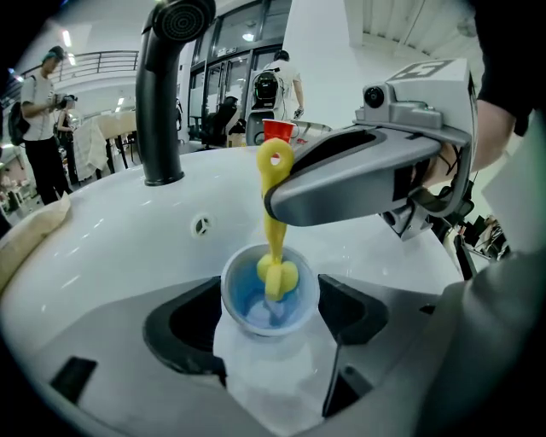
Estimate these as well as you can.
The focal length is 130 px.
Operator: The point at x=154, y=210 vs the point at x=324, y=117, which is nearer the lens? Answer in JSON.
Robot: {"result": "point at x=154, y=210"}
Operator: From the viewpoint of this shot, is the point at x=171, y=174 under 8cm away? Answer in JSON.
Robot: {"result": false}
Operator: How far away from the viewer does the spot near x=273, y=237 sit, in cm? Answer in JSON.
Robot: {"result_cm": 8.4}
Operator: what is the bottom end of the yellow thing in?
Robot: a white cup
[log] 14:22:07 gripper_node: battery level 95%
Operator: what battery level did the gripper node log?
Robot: it logged a battery level of 95%.
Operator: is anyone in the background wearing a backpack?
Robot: yes, a person in the background has a backpack on.
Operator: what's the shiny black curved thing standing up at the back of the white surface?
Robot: a faucet
